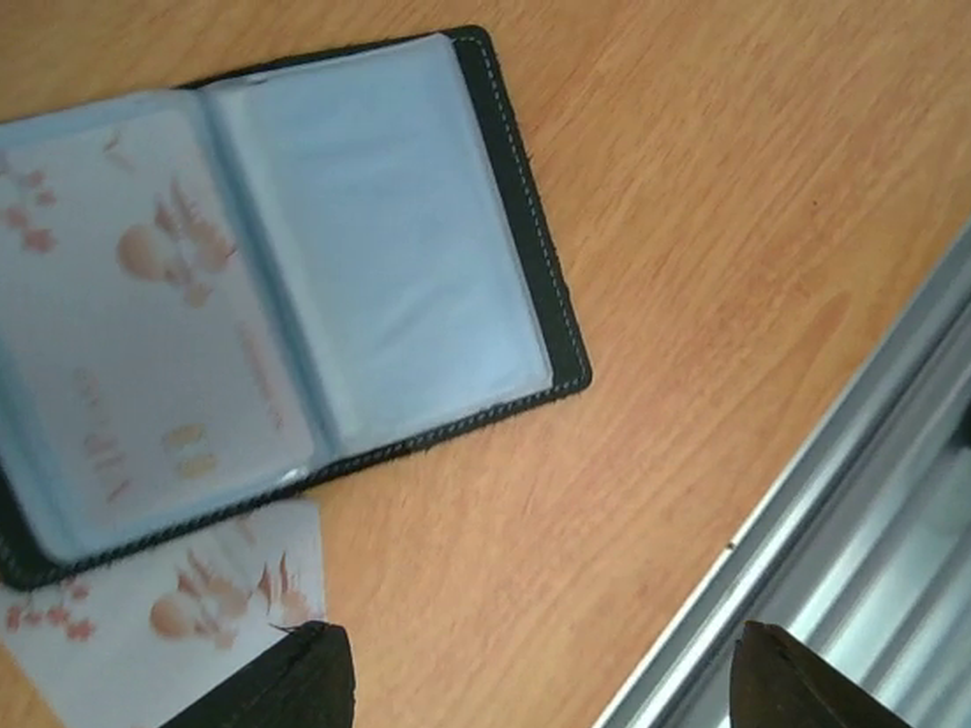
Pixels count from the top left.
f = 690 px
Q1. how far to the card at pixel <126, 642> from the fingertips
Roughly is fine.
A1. 13 cm

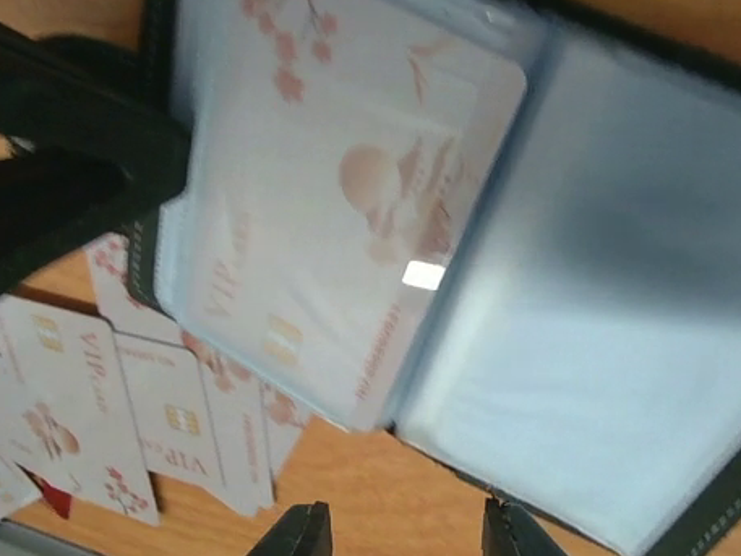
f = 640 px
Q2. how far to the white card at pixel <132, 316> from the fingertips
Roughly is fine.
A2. 12 cm

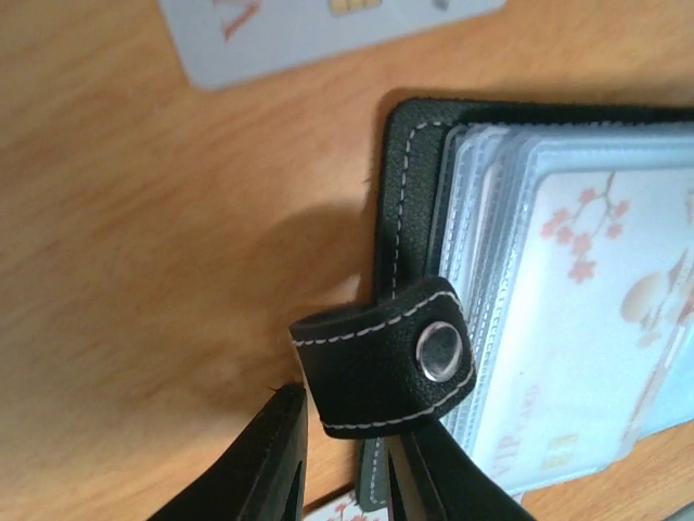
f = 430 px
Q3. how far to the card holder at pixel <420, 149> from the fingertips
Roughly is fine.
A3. 6 cm

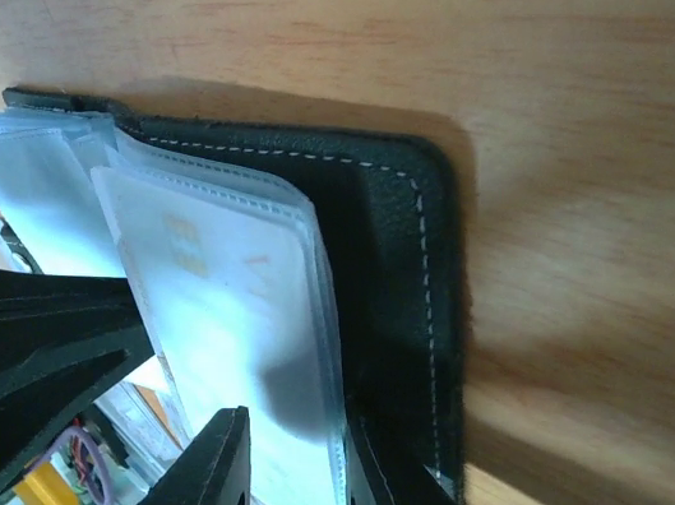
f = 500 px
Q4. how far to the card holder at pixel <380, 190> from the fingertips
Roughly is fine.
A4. 5 cm

